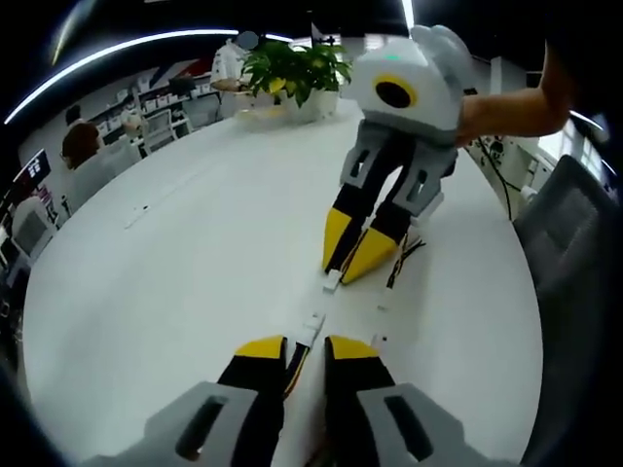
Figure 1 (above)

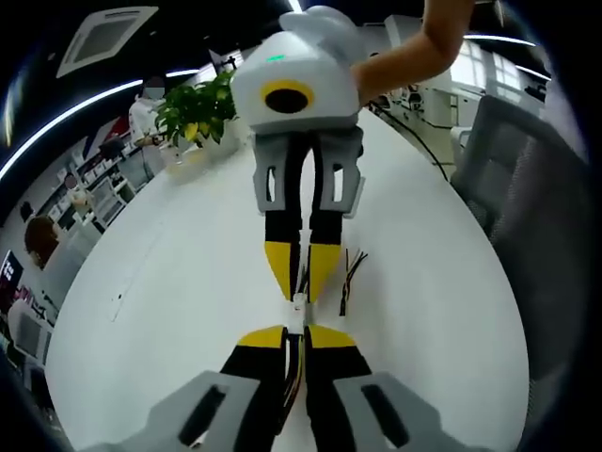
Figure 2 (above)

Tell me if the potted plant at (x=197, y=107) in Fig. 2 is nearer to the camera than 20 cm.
No

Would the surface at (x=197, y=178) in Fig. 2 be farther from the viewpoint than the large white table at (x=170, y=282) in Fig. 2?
Yes

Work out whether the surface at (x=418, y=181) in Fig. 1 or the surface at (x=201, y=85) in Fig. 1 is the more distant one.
The surface at (x=201, y=85) in Fig. 1

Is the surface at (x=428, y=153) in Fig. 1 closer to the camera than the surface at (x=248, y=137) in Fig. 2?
Yes

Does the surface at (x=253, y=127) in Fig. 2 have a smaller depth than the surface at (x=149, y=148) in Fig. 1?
Yes

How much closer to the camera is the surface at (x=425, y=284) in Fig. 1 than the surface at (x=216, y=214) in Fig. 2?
19.6 cm

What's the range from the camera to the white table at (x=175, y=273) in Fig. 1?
17.5 cm

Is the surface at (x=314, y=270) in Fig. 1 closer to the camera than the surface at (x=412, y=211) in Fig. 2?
Yes

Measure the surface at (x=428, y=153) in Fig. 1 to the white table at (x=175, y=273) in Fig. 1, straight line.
24.8 cm

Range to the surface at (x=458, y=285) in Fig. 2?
14.6 cm

